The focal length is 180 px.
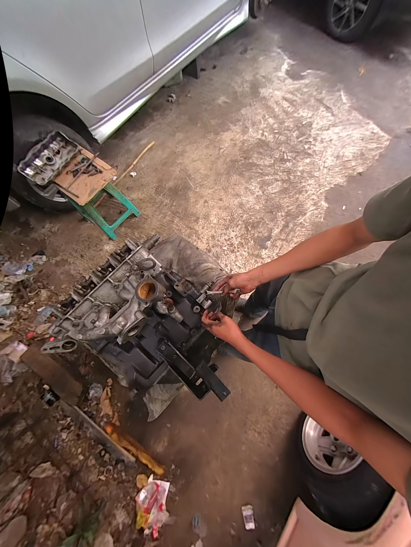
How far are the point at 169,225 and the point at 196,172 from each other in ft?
1.798

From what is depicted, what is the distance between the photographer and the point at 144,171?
1.554 m

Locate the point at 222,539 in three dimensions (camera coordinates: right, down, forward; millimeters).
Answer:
(92, 1449, 968)

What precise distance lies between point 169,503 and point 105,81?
9.206 ft

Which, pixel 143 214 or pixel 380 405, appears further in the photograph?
pixel 143 214

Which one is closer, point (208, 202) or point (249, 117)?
point (208, 202)

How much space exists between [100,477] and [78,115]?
2.079 metres

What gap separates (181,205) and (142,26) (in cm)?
100.3

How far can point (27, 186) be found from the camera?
3.681ft

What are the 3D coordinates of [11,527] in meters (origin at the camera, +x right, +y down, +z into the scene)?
(-0.769, 1.007, 0.703)

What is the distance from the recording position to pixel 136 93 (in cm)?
129.3

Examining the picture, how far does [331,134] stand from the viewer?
164.3cm

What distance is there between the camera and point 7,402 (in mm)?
967

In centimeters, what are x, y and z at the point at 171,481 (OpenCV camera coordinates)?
(-19.4, 120.1, 102.3)

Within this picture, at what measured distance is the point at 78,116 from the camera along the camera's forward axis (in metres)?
1.076

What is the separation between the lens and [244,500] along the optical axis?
39.88 inches

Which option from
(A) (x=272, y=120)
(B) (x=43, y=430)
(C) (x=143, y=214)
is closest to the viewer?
(B) (x=43, y=430)

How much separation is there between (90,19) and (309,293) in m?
1.830

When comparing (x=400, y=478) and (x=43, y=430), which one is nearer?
(x=400, y=478)

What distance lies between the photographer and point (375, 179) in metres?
1.466

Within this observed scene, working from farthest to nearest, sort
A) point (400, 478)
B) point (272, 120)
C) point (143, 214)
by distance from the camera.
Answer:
point (272, 120) → point (143, 214) → point (400, 478)

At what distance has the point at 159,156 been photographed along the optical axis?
1.572 metres

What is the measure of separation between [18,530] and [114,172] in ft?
5.451
